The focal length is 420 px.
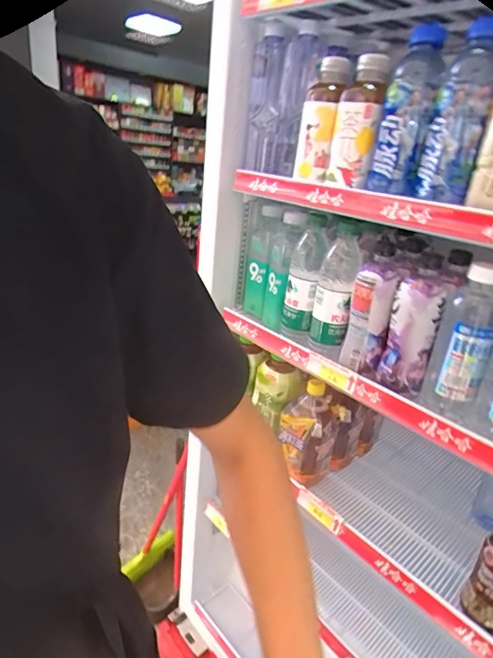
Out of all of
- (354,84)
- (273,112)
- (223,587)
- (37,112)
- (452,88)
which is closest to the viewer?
(37,112)

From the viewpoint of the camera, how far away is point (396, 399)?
1.919 feet

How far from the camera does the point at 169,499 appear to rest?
4.155 feet

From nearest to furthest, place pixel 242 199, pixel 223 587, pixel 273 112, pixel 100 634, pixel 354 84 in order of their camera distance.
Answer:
1. pixel 100 634
2. pixel 354 84
3. pixel 273 112
4. pixel 242 199
5. pixel 223 587

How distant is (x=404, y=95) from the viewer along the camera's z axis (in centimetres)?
52.6

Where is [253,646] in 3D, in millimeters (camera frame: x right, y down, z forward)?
(18, 892, 1186)

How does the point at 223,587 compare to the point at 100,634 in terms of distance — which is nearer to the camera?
the point at 100,634

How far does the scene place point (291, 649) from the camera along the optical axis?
1.133 feet

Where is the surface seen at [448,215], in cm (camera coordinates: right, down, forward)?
(23.1, -13.0, 48.3)

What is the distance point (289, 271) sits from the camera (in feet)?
2.35

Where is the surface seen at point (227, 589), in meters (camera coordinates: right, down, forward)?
(-0.058, 0.788, 1.279)

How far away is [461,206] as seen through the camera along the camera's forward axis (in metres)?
0.48

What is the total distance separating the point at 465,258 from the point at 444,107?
0.623ft

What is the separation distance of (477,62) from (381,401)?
427 millimetres

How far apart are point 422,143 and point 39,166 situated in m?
0.47

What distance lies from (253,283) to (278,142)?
264 mm

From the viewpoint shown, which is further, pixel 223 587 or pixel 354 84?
pixel 223 587

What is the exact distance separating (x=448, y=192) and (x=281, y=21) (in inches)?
16.68

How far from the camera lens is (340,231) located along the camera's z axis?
640 mm

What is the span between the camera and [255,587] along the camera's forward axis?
0.37m

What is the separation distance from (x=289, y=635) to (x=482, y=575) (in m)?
0.34

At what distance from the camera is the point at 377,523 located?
76.3 cm

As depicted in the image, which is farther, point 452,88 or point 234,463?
point 452,88
